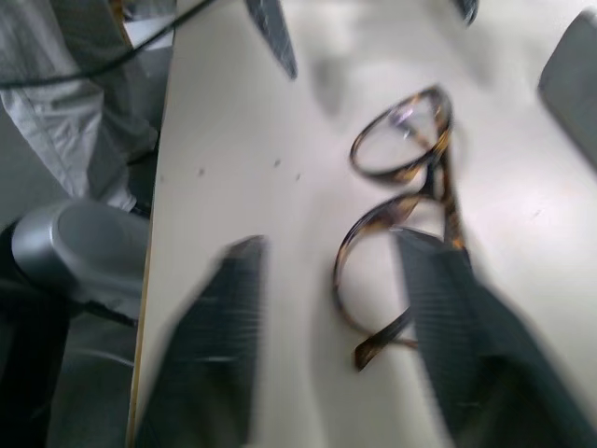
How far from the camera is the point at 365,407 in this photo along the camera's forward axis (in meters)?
0.108

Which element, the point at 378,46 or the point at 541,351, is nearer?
the point at 541,351

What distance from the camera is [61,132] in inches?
33.14

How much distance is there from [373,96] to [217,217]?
10.5cm

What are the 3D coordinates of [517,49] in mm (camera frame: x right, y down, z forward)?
(127, -99, 206)

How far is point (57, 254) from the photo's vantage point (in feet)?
0.924

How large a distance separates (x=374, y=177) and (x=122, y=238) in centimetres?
27.0

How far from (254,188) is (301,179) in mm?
22

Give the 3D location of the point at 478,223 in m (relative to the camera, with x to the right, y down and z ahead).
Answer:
(0.072, 0.000, 0.141)

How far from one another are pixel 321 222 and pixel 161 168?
8.4 cm

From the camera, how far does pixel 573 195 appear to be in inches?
5.72

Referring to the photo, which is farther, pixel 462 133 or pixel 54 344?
pixel 54 344

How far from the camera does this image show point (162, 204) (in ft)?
0.535

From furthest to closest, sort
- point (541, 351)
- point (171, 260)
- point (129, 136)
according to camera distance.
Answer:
1. point (129, 136)
2. point (171, 260)
3. point (541, 351)

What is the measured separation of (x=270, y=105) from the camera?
0.645ft

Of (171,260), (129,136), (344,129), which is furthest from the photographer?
(129,136)

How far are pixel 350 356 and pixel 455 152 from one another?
104 millimetres

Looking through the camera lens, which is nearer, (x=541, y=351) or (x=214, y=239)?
(x=541, y=351)

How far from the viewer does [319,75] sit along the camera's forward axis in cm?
20.9

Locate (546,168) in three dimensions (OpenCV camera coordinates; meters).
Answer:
(0.107, -0.023, 0.155)

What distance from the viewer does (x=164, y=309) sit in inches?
5.25

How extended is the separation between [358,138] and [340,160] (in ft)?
0.053

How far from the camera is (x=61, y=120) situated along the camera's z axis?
2.730 ft
